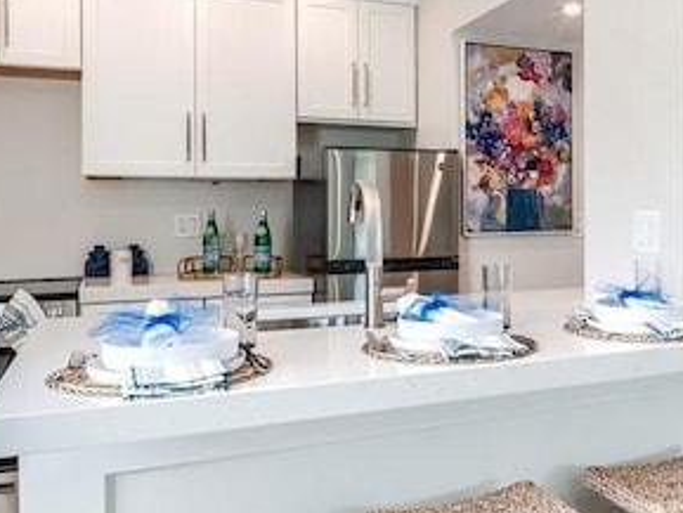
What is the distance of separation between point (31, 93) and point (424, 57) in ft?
6.10

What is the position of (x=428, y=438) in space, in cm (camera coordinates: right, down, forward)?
(21, 41, 176)

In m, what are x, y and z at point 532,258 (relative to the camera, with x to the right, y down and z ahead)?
(0.97, 0.01, 3.77)

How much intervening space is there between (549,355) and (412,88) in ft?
8.56

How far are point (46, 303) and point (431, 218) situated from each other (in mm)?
1646

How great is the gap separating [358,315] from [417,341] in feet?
2.65

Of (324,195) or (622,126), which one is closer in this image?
(622,126)

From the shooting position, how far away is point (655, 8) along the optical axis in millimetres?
2020

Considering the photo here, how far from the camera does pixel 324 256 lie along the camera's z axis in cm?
361

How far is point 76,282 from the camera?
3.78 metres

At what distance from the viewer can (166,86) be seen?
3701mm

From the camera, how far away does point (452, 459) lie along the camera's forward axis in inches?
70.0

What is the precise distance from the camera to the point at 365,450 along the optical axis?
1.72 meters

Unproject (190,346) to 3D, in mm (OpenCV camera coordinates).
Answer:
(-254, 155, 1446)

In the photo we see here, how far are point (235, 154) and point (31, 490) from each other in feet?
8.02

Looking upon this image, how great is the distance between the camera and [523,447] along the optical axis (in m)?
1.83

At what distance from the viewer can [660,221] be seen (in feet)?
6.68

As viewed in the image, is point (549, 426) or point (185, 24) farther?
point (185, 24)

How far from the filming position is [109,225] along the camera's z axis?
13.3 ft

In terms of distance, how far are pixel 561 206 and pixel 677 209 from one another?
6.03ft

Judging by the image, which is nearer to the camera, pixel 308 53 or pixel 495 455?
pixel 495 455

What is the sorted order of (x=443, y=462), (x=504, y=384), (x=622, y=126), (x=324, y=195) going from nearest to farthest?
1. (x=504, y=384)
2. (x=443, y=462)
3. (x=622, y=126)
4. (x=324, y=195)

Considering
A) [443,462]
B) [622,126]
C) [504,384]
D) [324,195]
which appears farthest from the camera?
[324,195]
